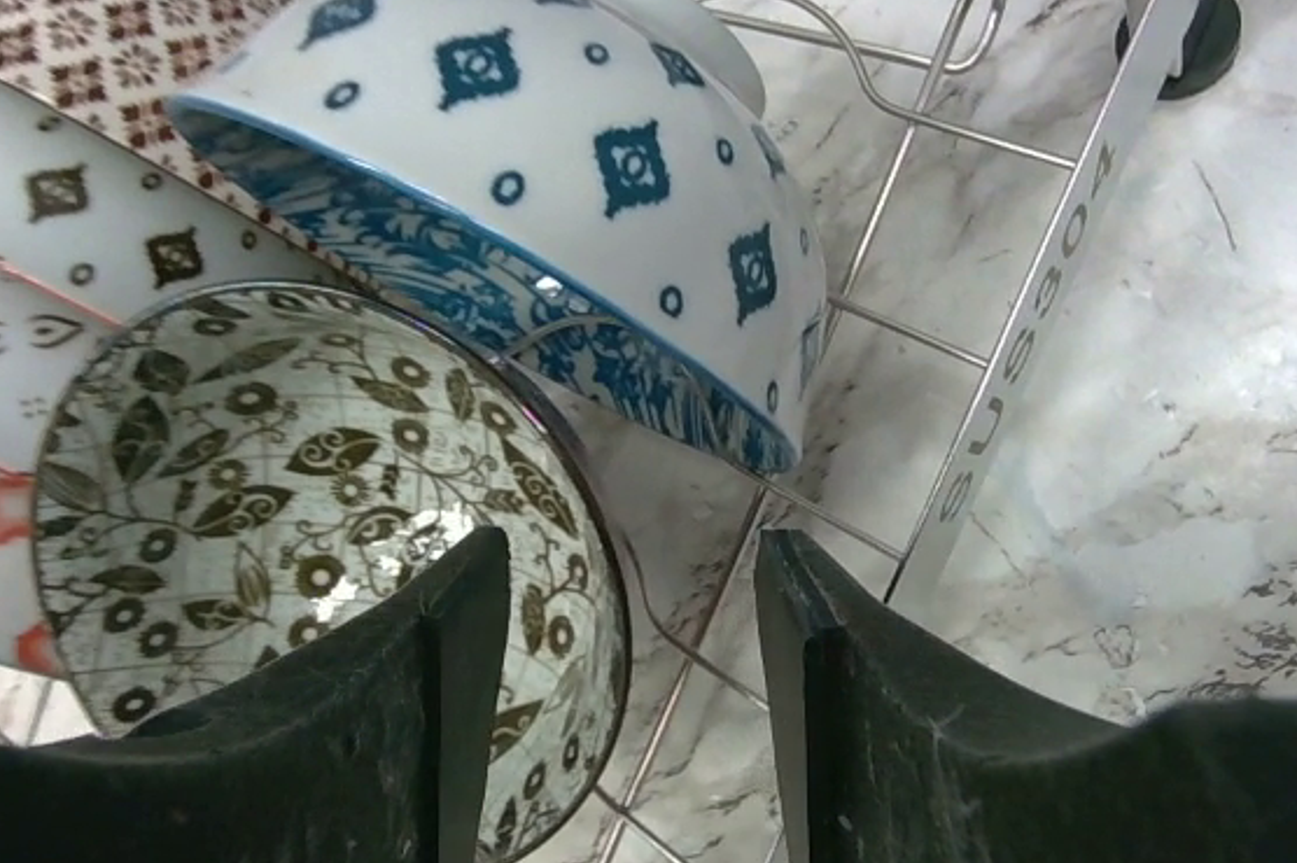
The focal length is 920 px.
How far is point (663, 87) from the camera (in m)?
0.120
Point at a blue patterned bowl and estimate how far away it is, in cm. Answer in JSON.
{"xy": [509, 159], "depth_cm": 10.8}
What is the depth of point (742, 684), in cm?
23.2
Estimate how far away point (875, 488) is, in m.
0.220
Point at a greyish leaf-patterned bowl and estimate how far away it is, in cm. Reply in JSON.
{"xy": [269, 451], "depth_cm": 17.9}
